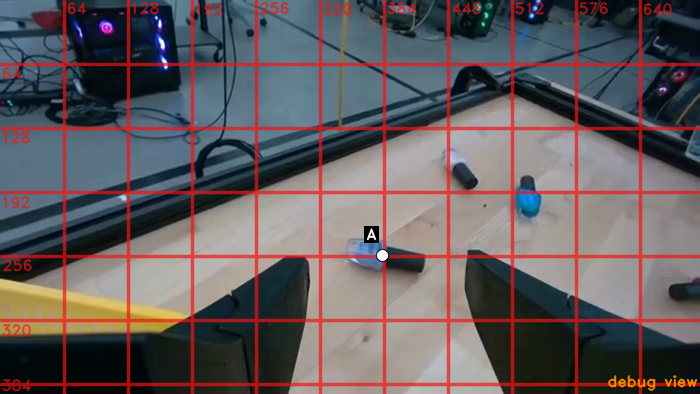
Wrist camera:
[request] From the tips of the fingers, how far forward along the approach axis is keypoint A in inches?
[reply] 6 inches.
